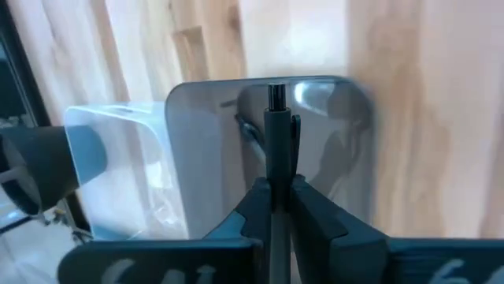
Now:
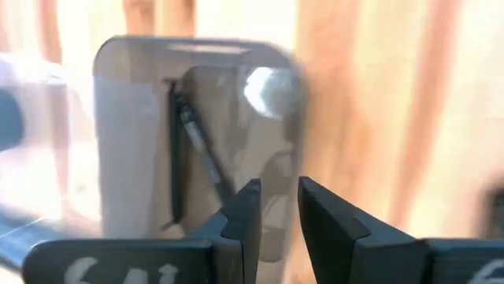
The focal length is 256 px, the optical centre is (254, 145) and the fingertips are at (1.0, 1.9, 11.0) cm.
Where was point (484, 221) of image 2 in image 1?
out of view
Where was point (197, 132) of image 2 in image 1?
[259, 145]
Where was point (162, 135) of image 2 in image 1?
[226, 149]
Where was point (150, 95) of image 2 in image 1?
[212, 118]
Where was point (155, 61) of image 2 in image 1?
[212, 93]
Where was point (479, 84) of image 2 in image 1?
out of view
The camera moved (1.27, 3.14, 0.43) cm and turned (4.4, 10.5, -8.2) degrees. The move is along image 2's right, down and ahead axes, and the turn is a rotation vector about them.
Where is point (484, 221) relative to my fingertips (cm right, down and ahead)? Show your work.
In image 1: out of view, so can't triangulate
Estimated depth ≈ 18.3 cm
Right of the camera ≈ 16.7 cm
Down from the camera ≈ 5.5 cm
From the fingertips = (right, down, depth) - fingertips = (16.7, 5.5, 18.3) - (1.0, 1.9, 11.0) = (15.7, 3.6, 7.3) cm
Between the fingers? no
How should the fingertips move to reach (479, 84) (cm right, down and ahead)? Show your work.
In image 1: out of view, so can't triangulate
Estimated depth ≈ 16.9 cm
Right of the camera ≈ 15.1 cm
Down from the camera ≈ -4.1 cm
From the fingertips = (right, down, depth) - fingertips = (15.1, -4.1, 16.9) - (1.0, 1.9, 11.0) = (14.1, -6.0, 5.9) cm
Between the fingers? no
